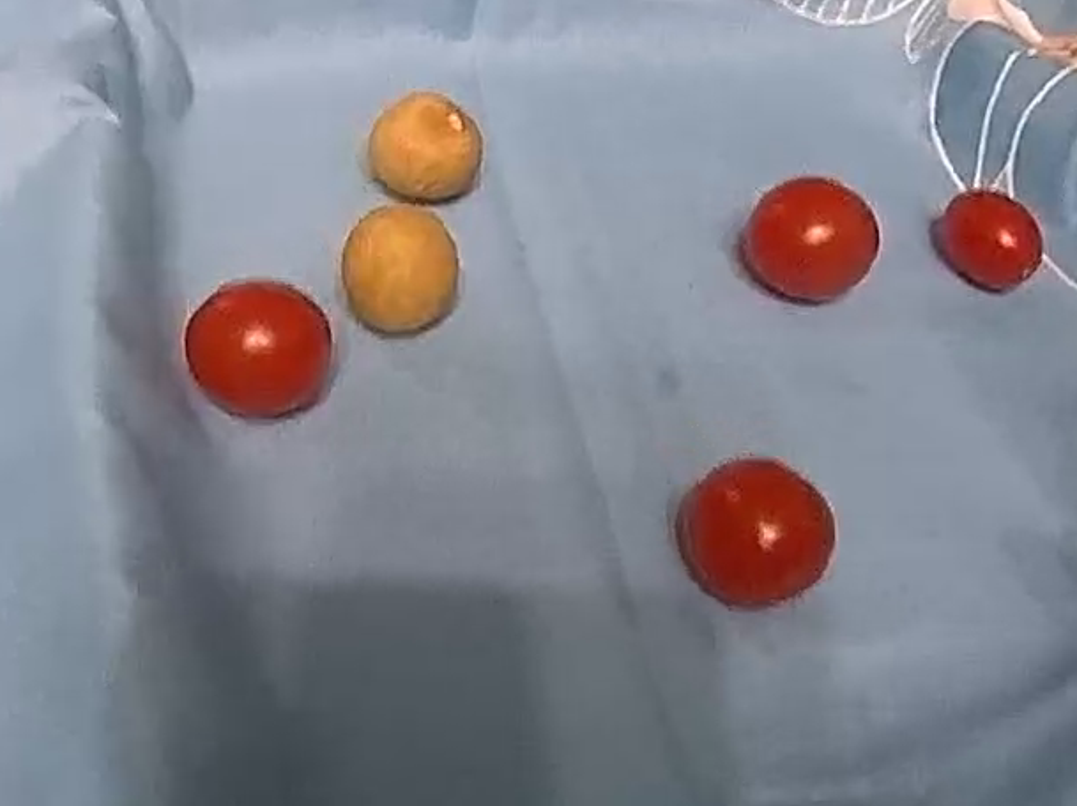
How far is the red fruit at pixel <754, 531> from me, looking through this camera? -> Roughly 19.1 centimetres.
What gripper opening do I need for the red fruit at pixel <754, 531>? -> Roughly 2.7 centimetres.
